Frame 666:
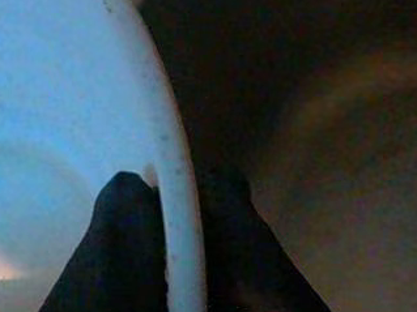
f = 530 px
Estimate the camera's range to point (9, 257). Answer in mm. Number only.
128
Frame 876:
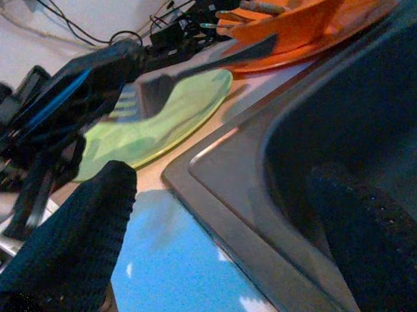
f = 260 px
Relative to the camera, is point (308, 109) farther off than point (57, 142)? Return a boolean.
True
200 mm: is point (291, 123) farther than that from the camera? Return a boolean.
True
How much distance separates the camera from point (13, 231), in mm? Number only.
126
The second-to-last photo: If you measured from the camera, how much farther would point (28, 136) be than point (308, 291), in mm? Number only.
58
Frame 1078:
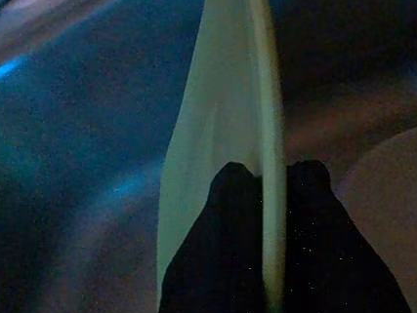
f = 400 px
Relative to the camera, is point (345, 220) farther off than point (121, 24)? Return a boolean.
False
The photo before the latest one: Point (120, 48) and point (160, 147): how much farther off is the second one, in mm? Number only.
148
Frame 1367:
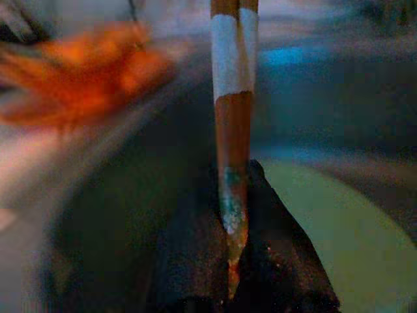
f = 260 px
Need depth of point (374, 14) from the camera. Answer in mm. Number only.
316
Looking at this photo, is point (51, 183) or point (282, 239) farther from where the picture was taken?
point (51, 183)
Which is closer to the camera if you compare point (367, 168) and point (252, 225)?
point (252, 225)
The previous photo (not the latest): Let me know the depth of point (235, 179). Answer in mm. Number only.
83
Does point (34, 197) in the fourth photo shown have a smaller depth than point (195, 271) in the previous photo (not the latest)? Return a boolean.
False
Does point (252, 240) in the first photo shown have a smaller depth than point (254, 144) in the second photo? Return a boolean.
True
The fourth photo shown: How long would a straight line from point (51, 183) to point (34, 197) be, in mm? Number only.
16
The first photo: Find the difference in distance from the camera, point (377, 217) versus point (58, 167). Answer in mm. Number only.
234
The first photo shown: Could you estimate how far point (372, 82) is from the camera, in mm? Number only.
406
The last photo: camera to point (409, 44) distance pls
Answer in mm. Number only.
286
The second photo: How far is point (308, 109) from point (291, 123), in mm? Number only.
29
